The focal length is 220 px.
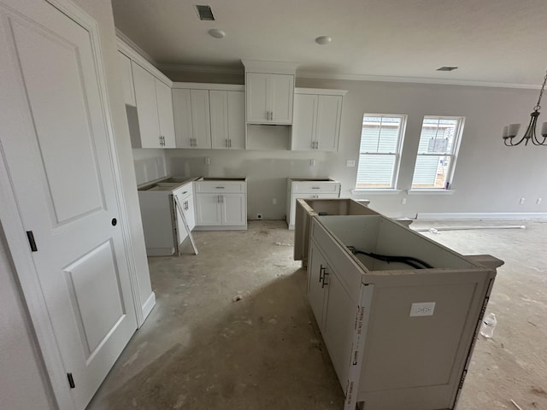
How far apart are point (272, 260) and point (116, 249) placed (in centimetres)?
183

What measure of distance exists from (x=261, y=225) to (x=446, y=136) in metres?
4.15

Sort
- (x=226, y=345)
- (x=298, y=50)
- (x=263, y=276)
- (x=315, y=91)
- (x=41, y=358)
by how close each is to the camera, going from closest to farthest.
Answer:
(x=41, y=358)
(x=226, y=345)
(x=263, y=276)
(x=298, y=50)
(x=315, y=91)

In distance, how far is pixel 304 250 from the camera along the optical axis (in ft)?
8.80

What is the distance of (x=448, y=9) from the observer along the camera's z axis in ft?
6.79

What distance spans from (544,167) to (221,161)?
6.70m

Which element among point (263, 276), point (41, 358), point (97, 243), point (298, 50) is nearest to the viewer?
point (41, 358)

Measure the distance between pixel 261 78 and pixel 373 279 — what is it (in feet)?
11.5

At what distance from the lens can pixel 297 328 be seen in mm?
1852

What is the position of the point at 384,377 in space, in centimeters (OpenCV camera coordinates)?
(58, 90, 117)

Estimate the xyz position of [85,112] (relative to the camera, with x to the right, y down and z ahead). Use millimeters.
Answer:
(-1046, -515, 1245)

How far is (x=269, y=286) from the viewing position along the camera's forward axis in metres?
2.40

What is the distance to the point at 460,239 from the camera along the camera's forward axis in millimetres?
3789

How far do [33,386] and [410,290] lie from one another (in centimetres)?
173

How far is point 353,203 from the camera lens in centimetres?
246

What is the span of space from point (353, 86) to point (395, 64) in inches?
30.0

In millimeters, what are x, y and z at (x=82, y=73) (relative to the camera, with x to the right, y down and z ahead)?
(-1045, -718, 1227)

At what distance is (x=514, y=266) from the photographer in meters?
2.93

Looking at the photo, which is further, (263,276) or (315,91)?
(315,91)

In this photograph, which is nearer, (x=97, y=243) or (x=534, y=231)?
(x=97, y=243)

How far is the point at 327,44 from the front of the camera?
2.84 meters

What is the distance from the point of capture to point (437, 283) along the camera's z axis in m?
1.02
